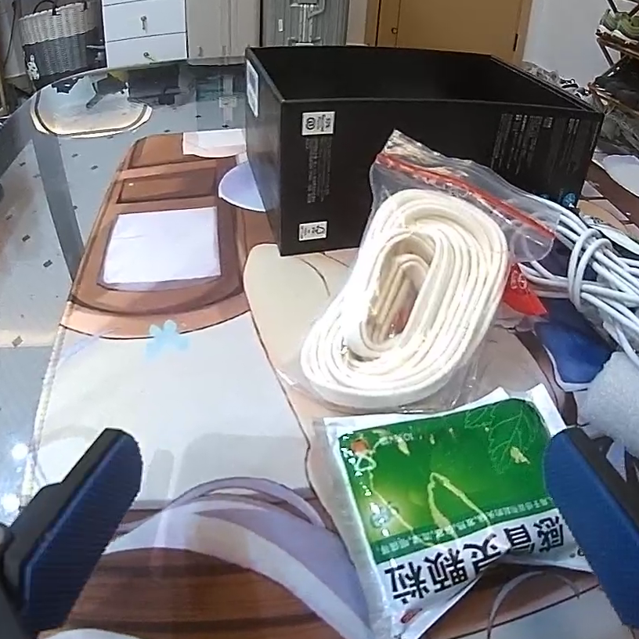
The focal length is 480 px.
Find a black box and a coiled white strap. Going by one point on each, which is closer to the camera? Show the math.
Black box: pixel (323, 109), depth ≈ 18.1 cm
Coiled white strap: pixel (414, 310), depth ≈ 15.6 cm
Depths: 15.6 < 18.1
Closer: coiled white strap
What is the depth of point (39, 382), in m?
0.154
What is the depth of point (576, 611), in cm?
10.4
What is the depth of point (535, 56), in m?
2.321
